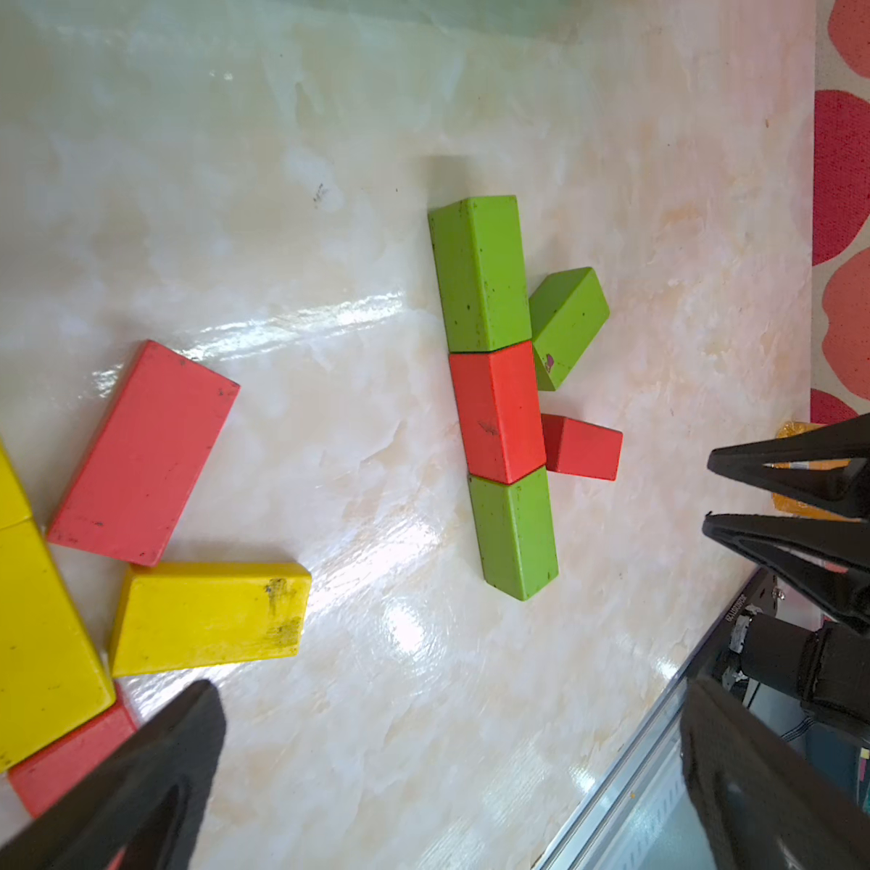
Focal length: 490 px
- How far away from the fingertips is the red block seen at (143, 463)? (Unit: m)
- 0.117 m
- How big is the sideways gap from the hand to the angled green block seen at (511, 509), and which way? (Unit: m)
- 0.027 m right
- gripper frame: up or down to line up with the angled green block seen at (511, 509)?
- down
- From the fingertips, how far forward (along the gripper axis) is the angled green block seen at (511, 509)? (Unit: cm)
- 13.2 cm
